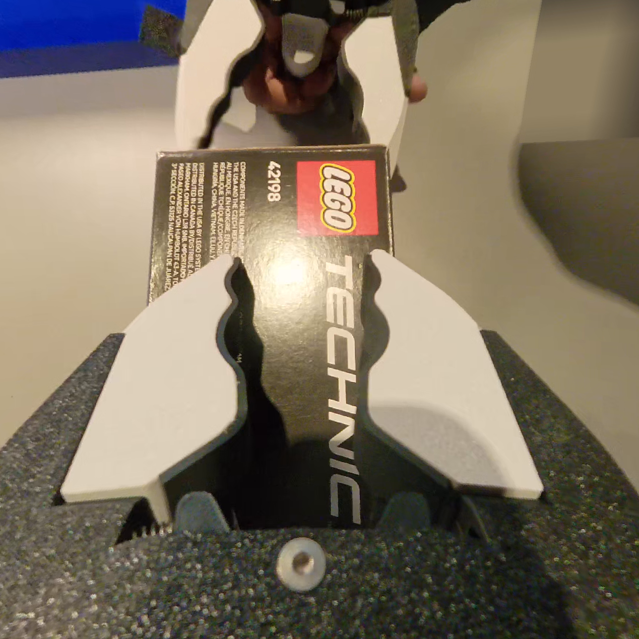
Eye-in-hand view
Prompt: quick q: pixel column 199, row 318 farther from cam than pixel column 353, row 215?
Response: nope

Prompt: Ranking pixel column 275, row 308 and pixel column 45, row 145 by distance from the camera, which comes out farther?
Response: pixel column 45, row 145

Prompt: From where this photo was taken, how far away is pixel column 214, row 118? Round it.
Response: 19cm

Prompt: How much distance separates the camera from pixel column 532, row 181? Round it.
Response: 30cm

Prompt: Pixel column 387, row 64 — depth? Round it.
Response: 19cm

